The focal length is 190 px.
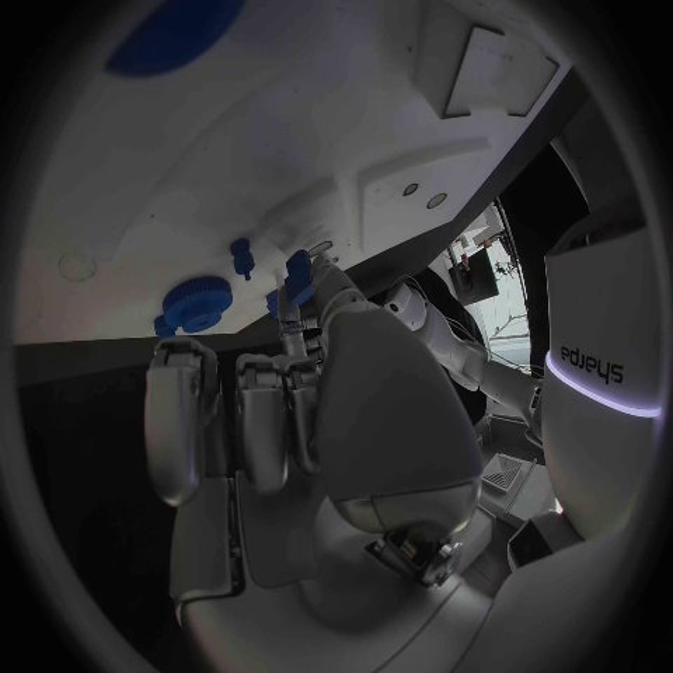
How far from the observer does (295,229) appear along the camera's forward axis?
0.388 ft

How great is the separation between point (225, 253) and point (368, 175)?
103 mm

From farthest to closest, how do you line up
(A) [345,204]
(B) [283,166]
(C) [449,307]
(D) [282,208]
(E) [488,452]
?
(E) [488,452] → (C) [449,307] → (A) [345,204] → (D) [282,208] → (B) [283,166]

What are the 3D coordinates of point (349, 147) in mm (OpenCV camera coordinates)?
(9, -79, 80)

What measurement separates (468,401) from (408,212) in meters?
1.582

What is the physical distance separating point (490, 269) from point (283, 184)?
1.743 m

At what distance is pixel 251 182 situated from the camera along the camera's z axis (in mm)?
76

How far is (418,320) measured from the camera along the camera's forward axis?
15.19 inches

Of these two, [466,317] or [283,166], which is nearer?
[283,166]

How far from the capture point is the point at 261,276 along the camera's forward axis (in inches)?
6.83

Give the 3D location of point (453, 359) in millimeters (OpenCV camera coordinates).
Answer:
(346, 54, 468)

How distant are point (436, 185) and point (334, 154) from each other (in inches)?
3.91

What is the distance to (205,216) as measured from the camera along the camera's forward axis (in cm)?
7.7

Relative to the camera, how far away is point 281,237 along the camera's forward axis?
120 mm

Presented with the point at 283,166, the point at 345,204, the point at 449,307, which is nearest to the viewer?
the point at 283,166

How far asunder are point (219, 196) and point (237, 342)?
1.267 ft

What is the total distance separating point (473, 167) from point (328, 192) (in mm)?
133

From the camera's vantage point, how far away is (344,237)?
163 millimetres

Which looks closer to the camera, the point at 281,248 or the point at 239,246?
the point at 239,246

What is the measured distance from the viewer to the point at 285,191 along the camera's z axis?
3.61 inches

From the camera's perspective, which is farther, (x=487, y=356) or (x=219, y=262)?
(x=487, y=356)

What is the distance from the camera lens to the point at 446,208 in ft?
0.582

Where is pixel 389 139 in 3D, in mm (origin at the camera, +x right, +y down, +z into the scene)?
(32, -87, 80)
